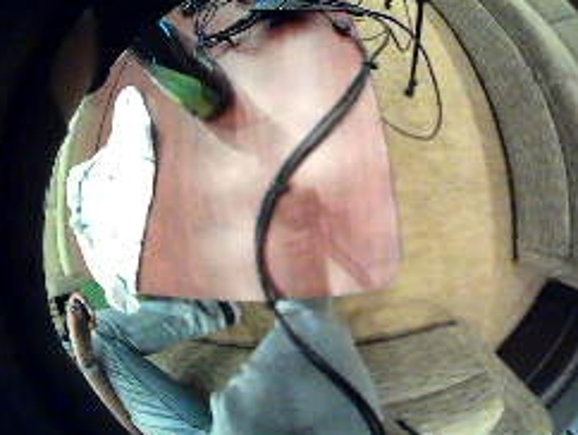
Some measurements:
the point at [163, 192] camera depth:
217 mm
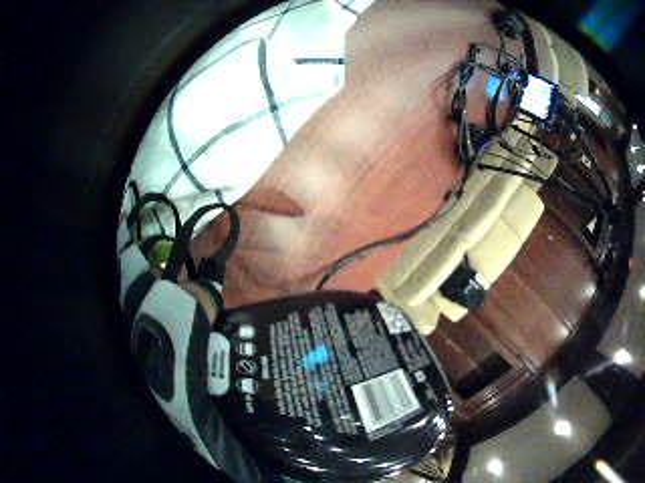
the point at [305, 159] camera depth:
103 mm
